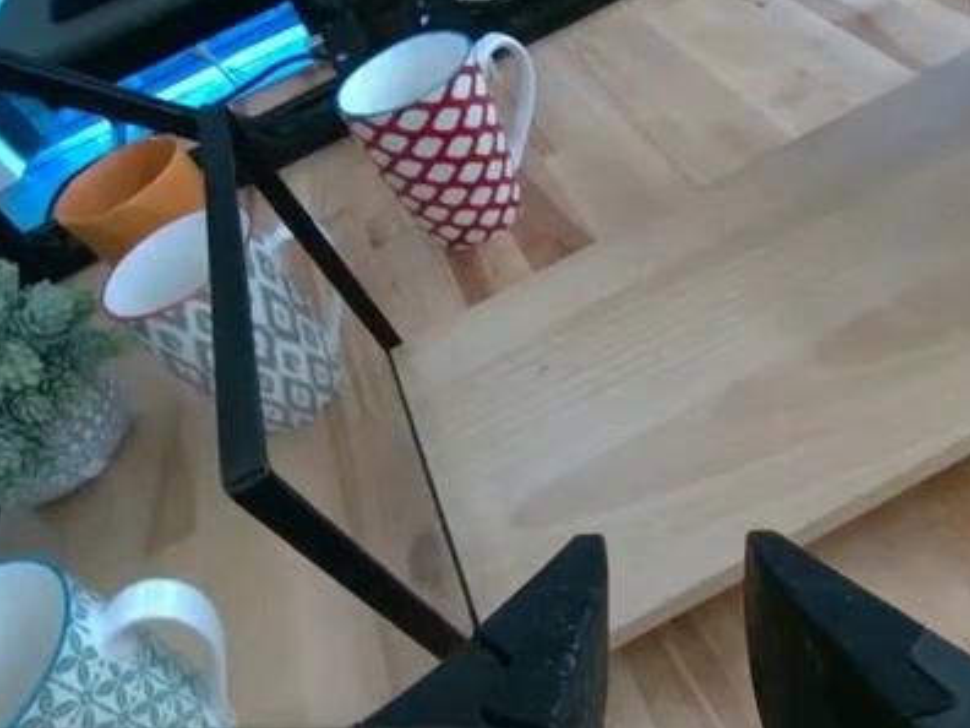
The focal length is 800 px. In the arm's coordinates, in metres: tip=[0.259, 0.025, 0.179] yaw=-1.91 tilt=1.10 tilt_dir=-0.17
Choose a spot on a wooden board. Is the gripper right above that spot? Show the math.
Wooden board: pixel (770, 356)
Where the gripper would land: below the image
Gap right in the image: about 0.014 m
Gap up in the image: about 0.177 m
Image right, in the arm's axes = (cos(yaw), sin(yaw)) = (cos(-1.91), sin(-1.91)) = (-0.333, -0.943)
Image up, in the arm's axes = (-sin(yaw), cos(yaw)) = (0.943, -0.333)
Move = gap right * image right + gap up * image up = 0.014 * (-0.333, -0.943) + 0.177 * (0.943, -0.333) = (0.162, -0.072) m
New position = tip + move = (0.259, 0.025) + (0.162, -0.072) = (0.421, -0.047) m
Length of the move = sqrt(0.162^2 + (-0.072)^2) = 0.177 m
Lined up (within 0.02 m)? 0.177 >= 0.02, so no
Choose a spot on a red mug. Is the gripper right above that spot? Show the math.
Red mug: pixel (417, 106)
Where the gripper would land: below the image
Gap right in the image: about -0.142 m
Gap up in the image: about 0.357 m
Image right, in the arm's axes = (cos(yaw), sin(yaw)) = (cos(-1.91), sin(-1.91)) = (-0.333, -0.943)
Image up, in the arm's axes = (-sin(yaw), cos(yaw)) = (0.943, -0.333)
Move = gap right * image right + gap up * image up = -0.142 * (-0.333, -0.943) + 0.357 * (0.943, -0.333) = (0.384, 0.015) m
New position = tip + move = (0.259, 0.025) + (0.384, 0.015) = (0.643, 0.040) m
Length of the move = sqrt(0.384^2 + 0.015^2) = 0.384 m
Lined up (within 0.02 m)? 0.384 >= 0.02, so no
